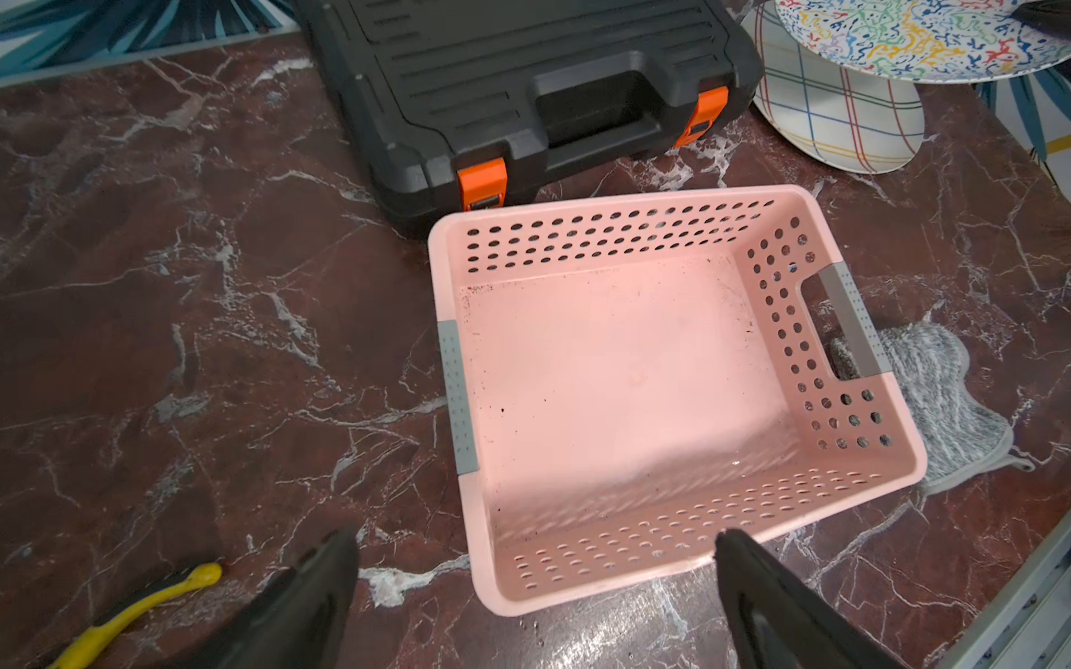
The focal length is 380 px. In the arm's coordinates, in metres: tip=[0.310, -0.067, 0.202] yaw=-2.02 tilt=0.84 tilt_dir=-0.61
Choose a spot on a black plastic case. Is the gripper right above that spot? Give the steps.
Black plastic case: pixel (522, 86)
Where the gripper would land: (488, 504)
Gap right in the picture ~ 0.009 m
Gap up in the picture ~ 0.276 m
Picture right, in the arm's axes = (cos(yaw), sin(yaw)) = (cos(-2.02), sin(-2.02)) = (-0.434, -0.901)
Picture up, in the arm's axes = (-sin(yaw), cos(yaw)) = (0.901, -0.434)
Move = gap right * picture right + gap up * picture up = 0.009 * (-0.434, -0.901) + 0.276 * (0.901, -0.434) = (0.245, -0.128) m
New position = tip + move = (0.310, -0.067) + (0.245, -0.128) = (0.555, -0.195) m
Length of the move = sqrt(0.245**2 + (-0.128)**2) = 0.276 m
Lined up (within 0.02 m)? 0.276 >= 0.02, so no
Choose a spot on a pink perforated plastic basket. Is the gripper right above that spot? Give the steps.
Pink perforated plastic basket: pixel (608, 377)
Where the gripper would land: (488, 504)
Gap right in the picture ~ 0.094 m
Gap up in the picture ~ 0.090 m
Picture right, in the arm's axes = (cos(yaw), sin(yaw)) = (cos(-2.02), sin(-2.02)) = (-0.434, -0.901)
Picture up, in the arm's axes = (-sin(yaw), cos(yaw)) = (0.901, -0.434)
Move = gap right * picture right + gap up * picture up = 0.094 * (-0.434, -0.901) + 0.090 * (0.901, -0.434) = (0.040, -0.124) m
New position = tip + move = (0.310, -0.067) + (0.040, -0.124) = (0.350, -0.191) m
Length of the move = sqrt(0.040**2 + (-0.124)**2) = 0.130 m
Lined up (within 0.02 m)? 0.130 >= 0.02, so no
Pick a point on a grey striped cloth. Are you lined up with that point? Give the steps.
Grey striped cloth: pixel (939, 393)
Where the gripper would land: (488, 504)
Gap right in the picture ~ 0.380 m
Gap up in the picture ~ 0.081 m
Picture right, in the arm's axes = (cos(yaw), sin(yaw)) = (cos(-2.02), sin(-2.02)) = (-0.434, -0.901)
Picture up, in the arm's axes = (-sin(yaw), cos(yaw)) = (0.901, -0.434)
Move = gap right * picture right + gap up * picture up = 0.380 * (-0.434, -0.901) + 0.081 * (0.901, -0.434) = (-0.092, -0.378) m
New position = tip + move = (0.310, -0.067) + (-0.092, -0.378) = (0.218, -0.445) m
Length of the move = sqrt((-0.092)**2 + (-0.378)**2) = 0.389 m
Lined up (within 0.02 m)? 0.389 >= 0.02, so no
